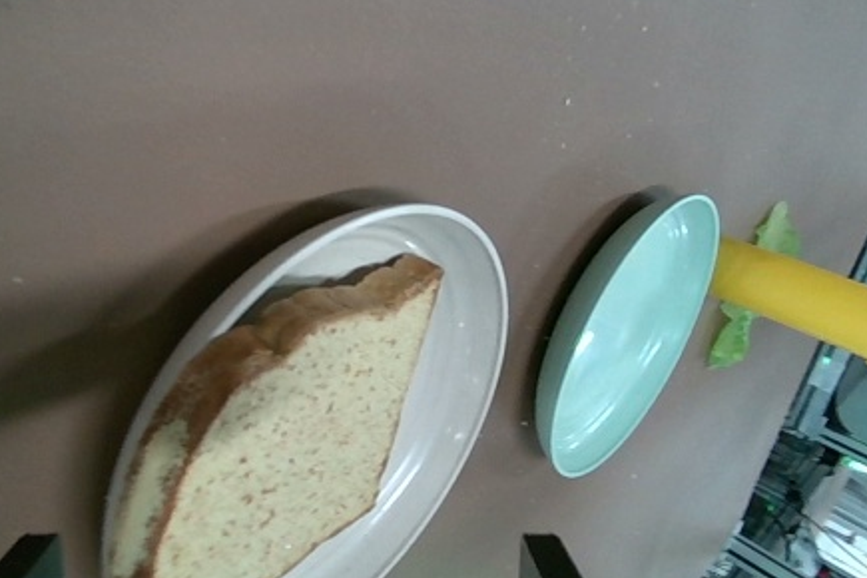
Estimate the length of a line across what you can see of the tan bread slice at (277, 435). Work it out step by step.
Real span ≈ 13.2 cm
Edge pixels: (112, 560), (427, 323)
Apparent span = sqrt((427 - 112)^2 + (560 - 323)^2) = 394 px
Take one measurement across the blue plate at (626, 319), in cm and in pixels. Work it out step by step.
Real span ≈ 19.4 cm
Edge pixels: (555, 465), (690, 196)
Apparent span = sqrt((690 - 555)^2 + (465 - 196)^2) = 301 px
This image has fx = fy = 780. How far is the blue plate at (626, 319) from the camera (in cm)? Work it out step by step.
Depth = focal length * real span / apparent span = 780 * 19.4 / 301 = 50.3 cm
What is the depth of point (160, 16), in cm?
20.2
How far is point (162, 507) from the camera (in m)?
0.209
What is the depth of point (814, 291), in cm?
56.7
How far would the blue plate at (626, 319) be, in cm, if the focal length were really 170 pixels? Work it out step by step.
Depth = focal length * real span / apparent span = 170 * 19.4 / 301 = 11.0 cm
